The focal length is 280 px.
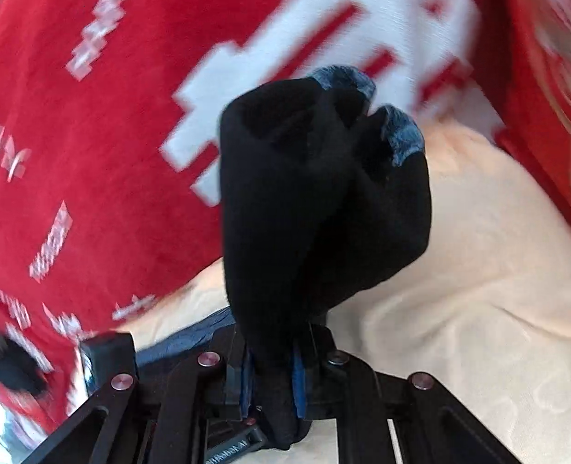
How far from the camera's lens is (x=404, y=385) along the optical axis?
0.07 meters

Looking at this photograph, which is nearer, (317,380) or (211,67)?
(317,380)

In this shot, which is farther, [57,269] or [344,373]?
[57,269]

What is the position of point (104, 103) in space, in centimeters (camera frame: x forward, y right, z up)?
(24.0, -19.6, 14.1)

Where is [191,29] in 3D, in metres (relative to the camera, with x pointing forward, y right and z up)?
(0.196, -0.081, 0.182)

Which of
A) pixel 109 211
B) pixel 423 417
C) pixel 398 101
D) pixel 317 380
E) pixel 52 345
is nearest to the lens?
pixel 423 417

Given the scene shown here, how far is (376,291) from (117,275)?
1.238ft

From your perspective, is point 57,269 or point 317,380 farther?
point 57,269

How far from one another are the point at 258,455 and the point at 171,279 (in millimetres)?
273

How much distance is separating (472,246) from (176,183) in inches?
11.25

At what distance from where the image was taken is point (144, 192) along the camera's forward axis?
294 mm

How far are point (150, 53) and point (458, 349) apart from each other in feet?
1.17

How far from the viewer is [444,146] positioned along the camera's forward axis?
0.24 meters

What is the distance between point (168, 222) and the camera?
0.32 metres

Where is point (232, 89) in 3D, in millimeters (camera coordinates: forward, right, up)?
(225, -45, 125)

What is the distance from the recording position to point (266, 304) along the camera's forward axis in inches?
2.92

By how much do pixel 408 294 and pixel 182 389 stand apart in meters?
0.19

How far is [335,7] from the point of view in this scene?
174mm

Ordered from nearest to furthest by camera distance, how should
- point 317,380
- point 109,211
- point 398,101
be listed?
point 317,380, point 398,101, point 109,211

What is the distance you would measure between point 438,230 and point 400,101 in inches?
4.48

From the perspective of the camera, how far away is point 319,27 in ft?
0.61

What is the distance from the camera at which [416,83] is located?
0.20 meters

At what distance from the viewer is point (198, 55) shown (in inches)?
8.27
